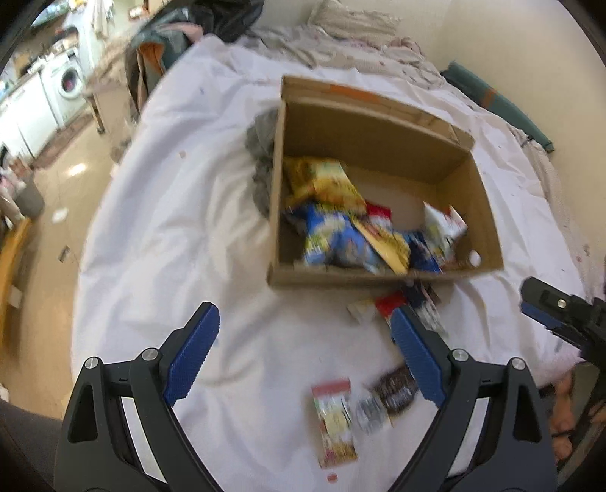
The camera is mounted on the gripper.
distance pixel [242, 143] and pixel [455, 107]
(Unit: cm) Approx. 75 cm.
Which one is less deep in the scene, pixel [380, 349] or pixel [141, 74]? Pixel [380, 349].
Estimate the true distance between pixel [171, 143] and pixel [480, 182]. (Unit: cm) Approx. 47 cm.
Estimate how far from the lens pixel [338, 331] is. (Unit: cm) Approx. 23 cm.
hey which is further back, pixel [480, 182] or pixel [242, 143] Pixel [242, 143].
